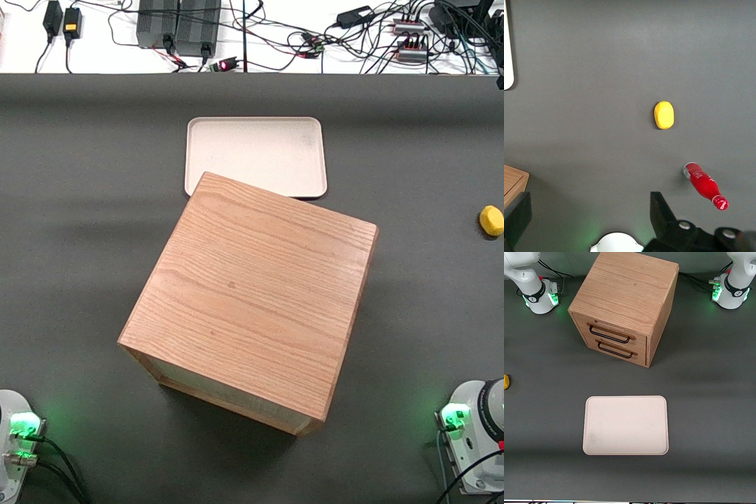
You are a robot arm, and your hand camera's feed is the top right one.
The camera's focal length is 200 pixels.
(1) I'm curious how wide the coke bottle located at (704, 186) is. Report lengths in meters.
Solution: 0.051 meters.
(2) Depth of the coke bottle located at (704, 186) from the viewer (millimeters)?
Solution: 506 millimeters.
